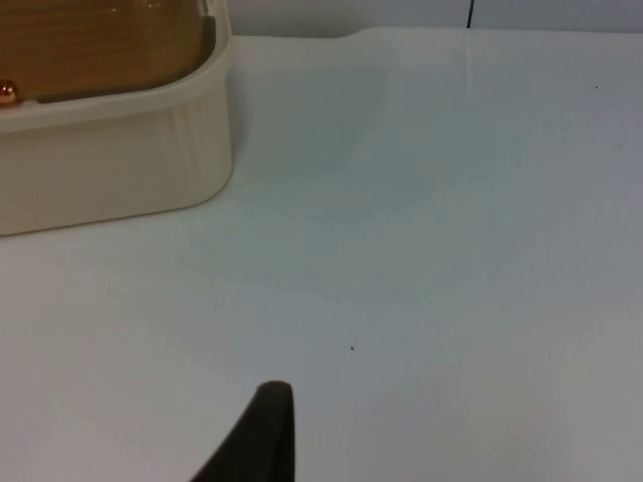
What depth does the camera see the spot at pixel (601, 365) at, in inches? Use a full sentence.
The range from the camera to the spot at pixel (601, 365) is 17.0 inches.

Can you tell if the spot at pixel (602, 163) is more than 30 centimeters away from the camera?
Yes

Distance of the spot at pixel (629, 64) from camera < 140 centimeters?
Yes

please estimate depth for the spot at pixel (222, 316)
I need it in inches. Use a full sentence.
Seen from the camera, the spot at pixel (222, 316) lies at a depth of 18.4 inches.

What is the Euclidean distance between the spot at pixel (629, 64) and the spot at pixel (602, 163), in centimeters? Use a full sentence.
distance from the spot at pixel (629, 64) to the spot at pixel (602, 163) is roughly 17.7 centimeters

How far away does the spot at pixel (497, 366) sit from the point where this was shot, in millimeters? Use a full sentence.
Measured from the camera, the spot at pixel (497, 366) is 432 millimeters away.

